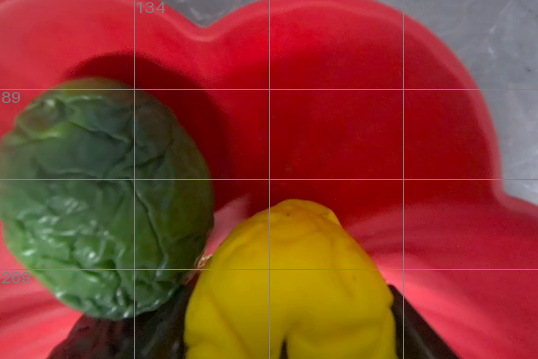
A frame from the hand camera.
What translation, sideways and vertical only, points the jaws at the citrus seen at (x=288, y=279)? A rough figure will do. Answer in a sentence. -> In the plane normal to the approach direction, the tool must move to align with the citrus seen at (x=288, y=279) by 2 millimetres to the right and 31 millimetres up.
